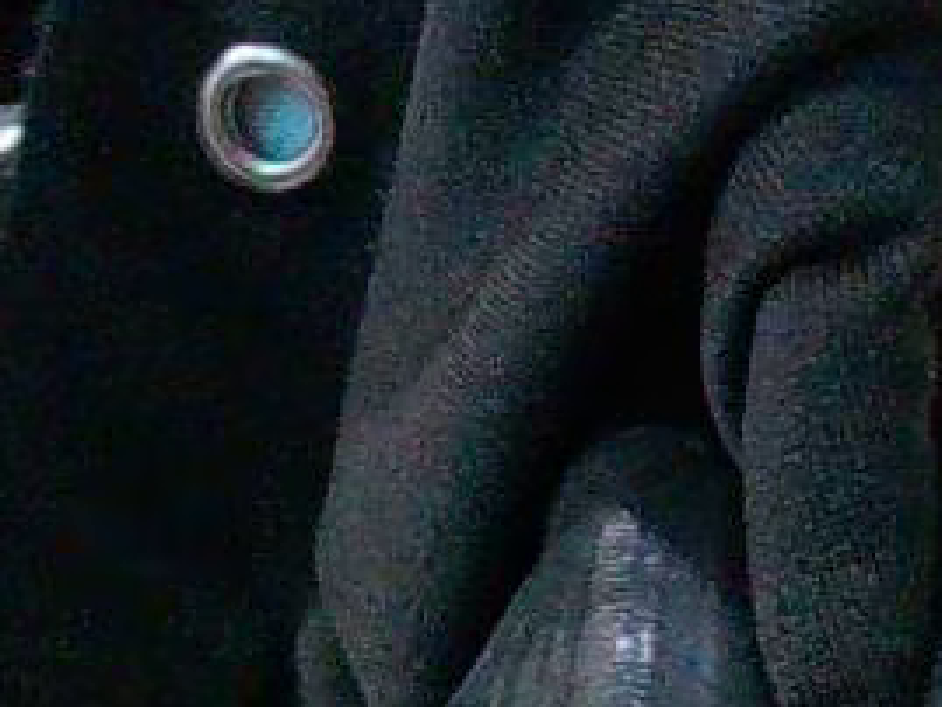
- the small metal eyelet at pixel [267, 110], width
No need to be exact.
- Around 1 cm
